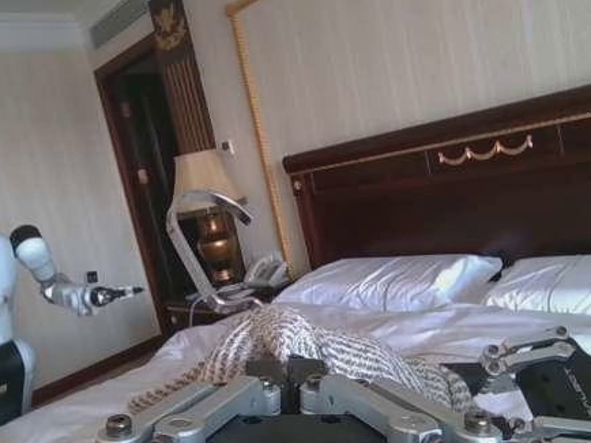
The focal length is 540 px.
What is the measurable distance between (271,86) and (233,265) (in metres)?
0.968

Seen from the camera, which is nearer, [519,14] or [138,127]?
[519,14]

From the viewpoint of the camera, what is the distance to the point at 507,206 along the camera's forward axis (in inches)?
78.73

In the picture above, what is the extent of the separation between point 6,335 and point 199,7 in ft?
6.601

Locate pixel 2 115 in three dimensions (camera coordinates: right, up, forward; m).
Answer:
(-1.914, 0.696, 3.376)

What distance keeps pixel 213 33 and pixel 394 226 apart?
1455mm

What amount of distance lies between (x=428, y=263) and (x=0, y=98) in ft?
9.557

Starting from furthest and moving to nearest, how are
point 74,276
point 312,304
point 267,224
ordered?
point 74,276 → point 267,224 → point 312,304

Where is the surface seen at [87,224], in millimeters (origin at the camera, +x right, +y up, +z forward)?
(-1484, -20, 3728)

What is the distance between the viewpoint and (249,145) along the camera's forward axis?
290.3 centimetres

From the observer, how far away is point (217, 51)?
9.542 feet

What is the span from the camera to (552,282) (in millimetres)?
1591

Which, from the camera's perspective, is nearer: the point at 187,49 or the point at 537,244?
the point at 537,244

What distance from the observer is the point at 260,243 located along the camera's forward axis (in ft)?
9.934

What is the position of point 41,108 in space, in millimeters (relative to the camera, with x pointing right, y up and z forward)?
(-1734, 773, 3561)

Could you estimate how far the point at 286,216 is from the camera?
9.308 feet

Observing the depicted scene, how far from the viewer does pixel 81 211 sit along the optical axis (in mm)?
3703

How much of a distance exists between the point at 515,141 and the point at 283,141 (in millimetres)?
1150

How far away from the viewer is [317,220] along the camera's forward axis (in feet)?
8.617

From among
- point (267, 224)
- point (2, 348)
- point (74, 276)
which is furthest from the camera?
point (74, 276)

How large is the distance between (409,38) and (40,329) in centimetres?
289.1

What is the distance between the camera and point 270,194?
2872 millimetres
